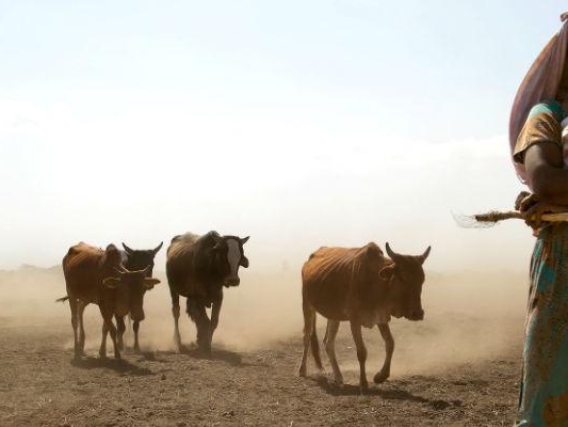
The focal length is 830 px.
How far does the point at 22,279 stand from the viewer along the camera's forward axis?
71.8 metres

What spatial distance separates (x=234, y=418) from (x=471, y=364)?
17.7 feet

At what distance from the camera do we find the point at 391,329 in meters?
19.6

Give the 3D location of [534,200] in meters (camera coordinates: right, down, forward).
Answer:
(1.05, -0.06, 3.43)

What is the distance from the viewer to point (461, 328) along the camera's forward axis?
1960 centimetres

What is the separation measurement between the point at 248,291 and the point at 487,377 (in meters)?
35.3

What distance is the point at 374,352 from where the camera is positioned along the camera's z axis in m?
15.8

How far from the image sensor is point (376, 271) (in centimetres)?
1148

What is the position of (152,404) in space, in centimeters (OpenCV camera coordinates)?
(-157, 229, 1004)

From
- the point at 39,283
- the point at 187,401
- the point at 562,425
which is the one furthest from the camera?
the point at 39,283

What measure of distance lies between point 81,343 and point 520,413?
13085 millimetres

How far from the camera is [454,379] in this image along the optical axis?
11.7 metres

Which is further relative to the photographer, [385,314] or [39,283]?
[39,283]

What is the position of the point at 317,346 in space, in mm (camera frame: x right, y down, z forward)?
(521, 2086, 13006)

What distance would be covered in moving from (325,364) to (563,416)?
10850 millimetres

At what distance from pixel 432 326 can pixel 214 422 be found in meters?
12.3

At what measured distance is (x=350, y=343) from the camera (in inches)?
674

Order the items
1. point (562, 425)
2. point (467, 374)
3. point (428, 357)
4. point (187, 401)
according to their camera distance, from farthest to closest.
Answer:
point (428, 357) > point (467, 374) > point (187, 401) > point (562, 425)

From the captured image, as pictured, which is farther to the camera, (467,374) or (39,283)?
(39,283)

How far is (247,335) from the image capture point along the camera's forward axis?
771 inches

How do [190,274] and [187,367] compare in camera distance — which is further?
[190,274]

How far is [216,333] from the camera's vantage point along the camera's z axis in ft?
67.6

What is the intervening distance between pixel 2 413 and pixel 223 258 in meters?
7.65
